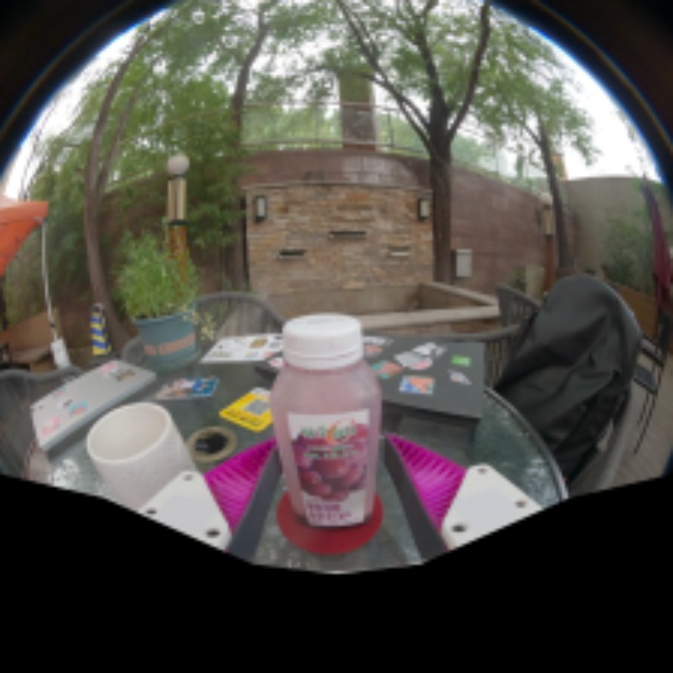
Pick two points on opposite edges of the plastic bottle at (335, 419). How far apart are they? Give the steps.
Physical size: about 5.3 cm
Endpoints: (274, 419), (380, 419)
Size in pixels = 380 - 274 = 106 px
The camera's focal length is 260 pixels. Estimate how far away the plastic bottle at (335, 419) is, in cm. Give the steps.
Distance from the camera = focal length * physical size / size in pixels = 260 * 5.3 / 106 = 13.0 cm
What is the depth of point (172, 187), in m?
1.731
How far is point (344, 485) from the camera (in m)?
0.130
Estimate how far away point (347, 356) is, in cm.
12.2
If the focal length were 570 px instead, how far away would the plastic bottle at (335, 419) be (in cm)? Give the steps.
Distance from the camera = focal length * physical size / size in pixels = 570 * 5.3 / 106 = 28.5 cm
